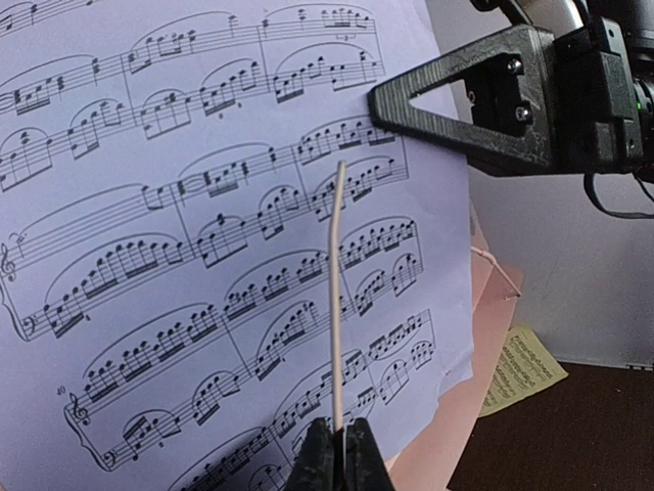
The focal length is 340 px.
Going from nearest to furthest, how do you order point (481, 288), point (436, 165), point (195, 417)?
1. point (195, 417)
2. point (436, 165)
3. point (481, 288)

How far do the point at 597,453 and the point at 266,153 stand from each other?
0.703 m

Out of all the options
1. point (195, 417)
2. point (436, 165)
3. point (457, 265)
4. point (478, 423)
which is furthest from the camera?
point (478, 423)

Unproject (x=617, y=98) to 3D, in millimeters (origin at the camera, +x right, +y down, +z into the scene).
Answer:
(104, -58, 88)

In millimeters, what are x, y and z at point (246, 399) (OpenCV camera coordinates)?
(-33, 53, 117)

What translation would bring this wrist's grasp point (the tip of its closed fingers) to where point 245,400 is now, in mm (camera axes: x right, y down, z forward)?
(-34, 0, 24)

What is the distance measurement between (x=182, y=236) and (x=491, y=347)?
0.221m

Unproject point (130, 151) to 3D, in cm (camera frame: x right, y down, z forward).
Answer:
(-5.9, -3.0, 8.3)

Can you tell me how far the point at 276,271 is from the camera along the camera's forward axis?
115 mm

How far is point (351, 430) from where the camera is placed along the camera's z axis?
83 millimetres

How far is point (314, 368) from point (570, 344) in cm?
82.2

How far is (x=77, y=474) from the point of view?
7.4 centimetres

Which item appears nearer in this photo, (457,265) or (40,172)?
(40,172)

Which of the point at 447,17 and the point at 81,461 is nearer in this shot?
the point at 81,461

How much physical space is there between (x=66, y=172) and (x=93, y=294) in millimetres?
35

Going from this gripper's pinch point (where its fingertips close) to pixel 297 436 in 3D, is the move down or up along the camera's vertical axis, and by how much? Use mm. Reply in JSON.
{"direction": "down", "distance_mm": 23}

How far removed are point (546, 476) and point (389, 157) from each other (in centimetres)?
62.9

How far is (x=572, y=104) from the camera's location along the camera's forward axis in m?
0.105

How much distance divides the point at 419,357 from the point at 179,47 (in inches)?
6.57

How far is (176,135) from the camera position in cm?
8.4

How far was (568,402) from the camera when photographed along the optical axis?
55.3 cm

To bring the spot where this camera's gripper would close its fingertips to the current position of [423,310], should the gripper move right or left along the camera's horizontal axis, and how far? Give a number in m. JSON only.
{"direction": "right", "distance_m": 0.041}

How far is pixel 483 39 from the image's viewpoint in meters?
0.111

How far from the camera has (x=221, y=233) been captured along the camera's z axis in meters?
0.099

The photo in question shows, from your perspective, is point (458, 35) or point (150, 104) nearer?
point (150, 104)

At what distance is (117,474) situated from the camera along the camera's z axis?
83mm

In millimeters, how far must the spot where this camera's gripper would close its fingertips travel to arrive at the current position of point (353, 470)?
26
